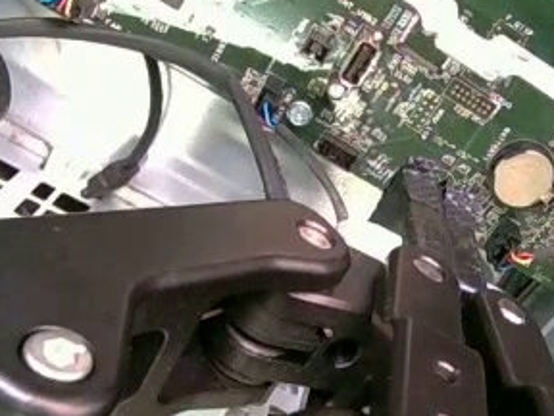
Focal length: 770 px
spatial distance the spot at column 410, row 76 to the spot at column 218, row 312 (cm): 14.5
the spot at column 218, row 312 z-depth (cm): 11.0
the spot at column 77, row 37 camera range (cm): 23.5
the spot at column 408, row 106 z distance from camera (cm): 23.9
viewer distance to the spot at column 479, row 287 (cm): 12.6
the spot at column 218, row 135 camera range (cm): 26.8
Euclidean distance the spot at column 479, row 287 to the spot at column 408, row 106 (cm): 12.2
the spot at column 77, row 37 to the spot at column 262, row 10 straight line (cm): 5.4
